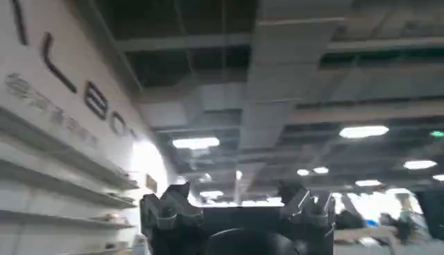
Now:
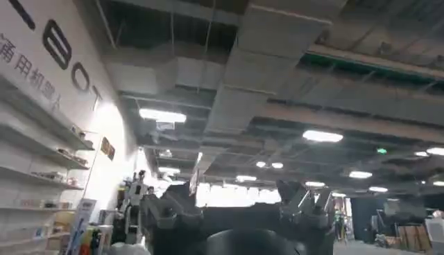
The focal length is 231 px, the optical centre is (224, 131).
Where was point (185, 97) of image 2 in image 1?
[214, 121]
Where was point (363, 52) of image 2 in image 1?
[386, 37]
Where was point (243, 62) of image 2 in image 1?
[263, 76]
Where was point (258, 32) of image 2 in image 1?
[271, 46]
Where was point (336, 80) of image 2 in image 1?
[363, 72]
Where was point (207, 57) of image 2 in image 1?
[227, 79]
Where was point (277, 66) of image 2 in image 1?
[297, 73]
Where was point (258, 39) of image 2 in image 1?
[272, 52]
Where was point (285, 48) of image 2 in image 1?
[301, 54]
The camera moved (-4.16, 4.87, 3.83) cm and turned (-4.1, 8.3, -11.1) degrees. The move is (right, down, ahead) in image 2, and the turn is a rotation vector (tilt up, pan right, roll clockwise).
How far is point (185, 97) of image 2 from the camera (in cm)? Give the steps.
Same point in image 1: (214, 121)
Lens distortion: small
With the camera's turn undone = (214, 121) rotated by (4.1, -8.3, 11.1) degrees = (184, 99)
Parallax in y = 99 - 97 = 2 px, too small to triangulate
Depth by eye: about 598.1 cm
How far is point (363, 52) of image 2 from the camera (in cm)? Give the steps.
Same point in image 1: (386, 37)
Lens distortion: small
With the camera's turn undone = (386, 37) rotated by (4.1, -8.3, 11.1) degrees = (359, 55)
Parallax in x = 359 - 363 = -4 px, too small to triangulate
Depth by eye: about 435.1 cm
